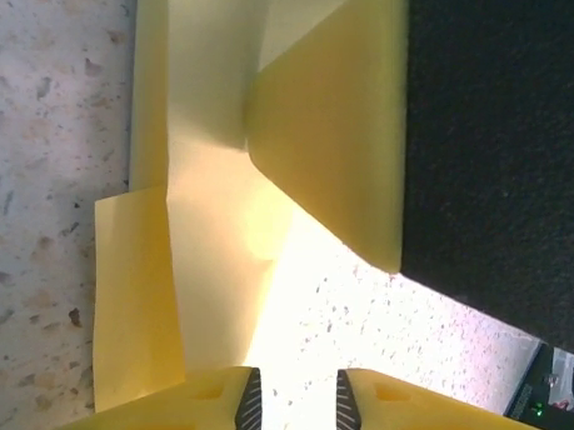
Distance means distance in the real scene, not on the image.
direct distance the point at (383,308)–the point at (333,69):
130 mm
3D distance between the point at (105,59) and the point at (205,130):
25 mm
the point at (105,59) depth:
83 mm
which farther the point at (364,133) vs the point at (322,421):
The point at (322,421)
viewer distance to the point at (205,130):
101 mm
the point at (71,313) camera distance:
85 mm
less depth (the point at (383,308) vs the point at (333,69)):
The point at (333,69)
